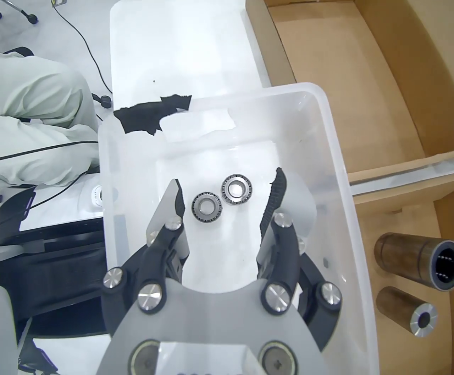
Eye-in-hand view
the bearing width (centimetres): 3.7
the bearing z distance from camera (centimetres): 21.3
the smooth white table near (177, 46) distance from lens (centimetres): 26.2
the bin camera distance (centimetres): 13.1
